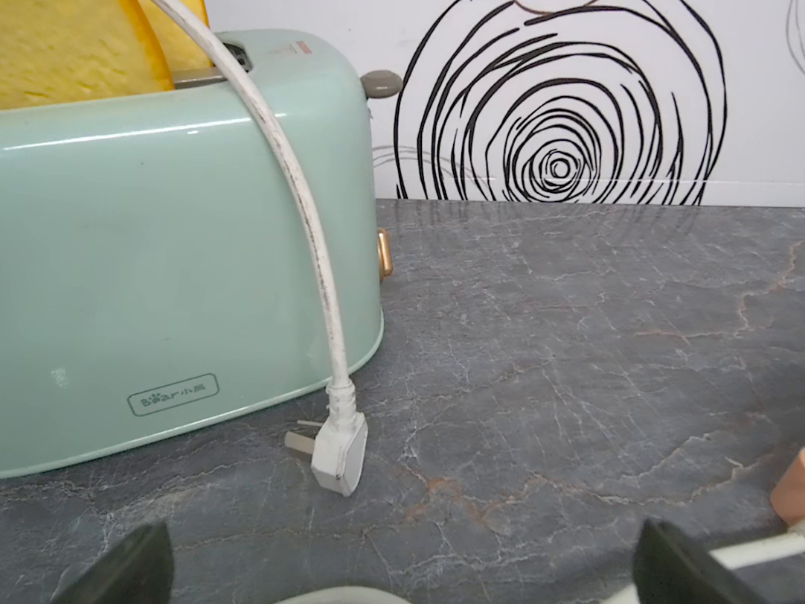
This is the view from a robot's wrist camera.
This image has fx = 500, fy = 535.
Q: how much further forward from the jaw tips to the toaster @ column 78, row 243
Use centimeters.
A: That'd be 10.8cm.
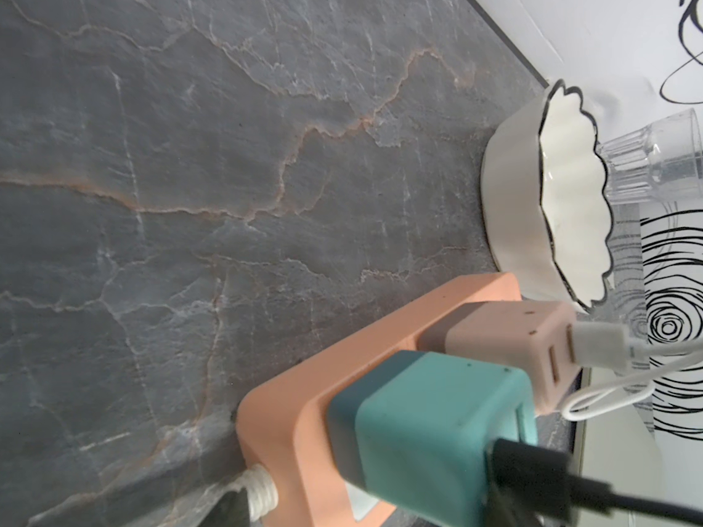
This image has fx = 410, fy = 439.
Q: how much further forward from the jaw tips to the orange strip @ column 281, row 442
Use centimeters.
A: That'd be 2.2cm.
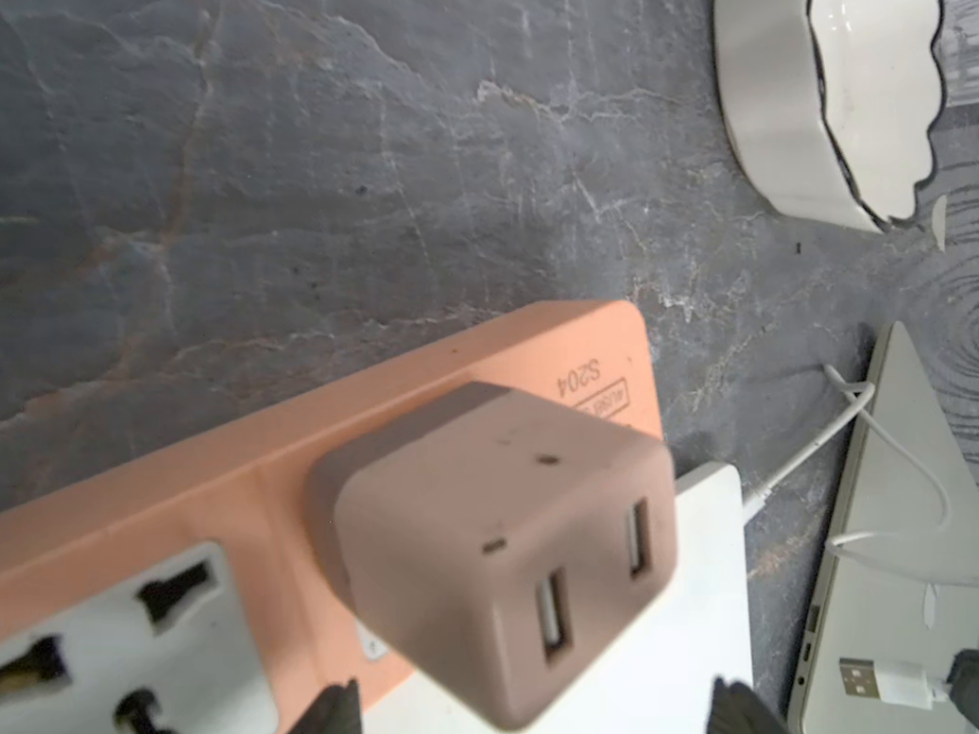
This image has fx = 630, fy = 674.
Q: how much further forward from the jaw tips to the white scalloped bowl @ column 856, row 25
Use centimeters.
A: That'd be 26.7cm.
